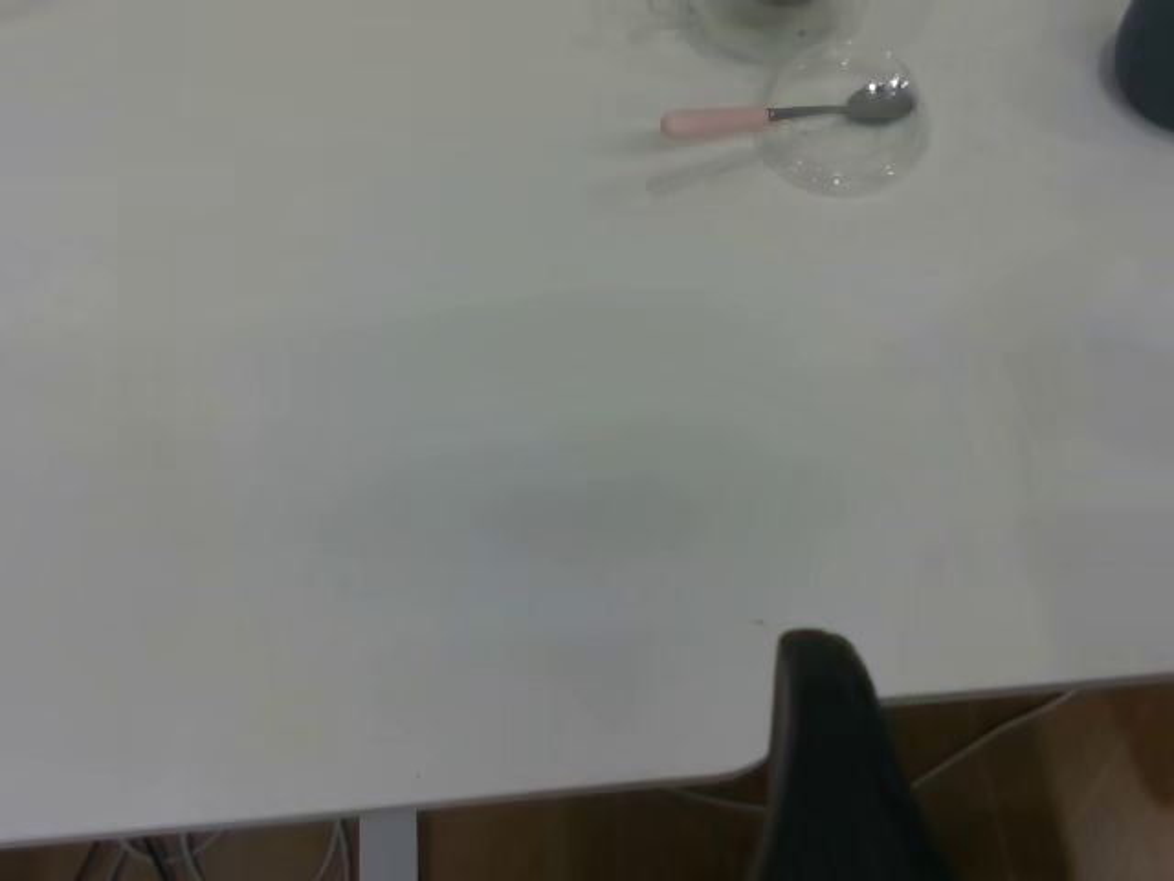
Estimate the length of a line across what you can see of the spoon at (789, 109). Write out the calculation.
Real size: about 13.0 cm
Endpoints: (662, 119), (914, 100)
Size in the image = sqrt((914 - 662)^2 + (119 - 100)^2) = 253 px
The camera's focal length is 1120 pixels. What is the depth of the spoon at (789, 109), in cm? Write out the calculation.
Depth = focal length * real size / size in the image = 1120 * 13.0 / 253 = 57.5 cm
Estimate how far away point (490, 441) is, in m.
0.511
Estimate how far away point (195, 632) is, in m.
0.477
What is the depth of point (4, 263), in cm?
55.4
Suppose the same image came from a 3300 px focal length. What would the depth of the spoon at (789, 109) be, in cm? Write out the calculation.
Depth = focal length * real size / size in the image = 3300 * 13.0 / 253 = 169.6 cm
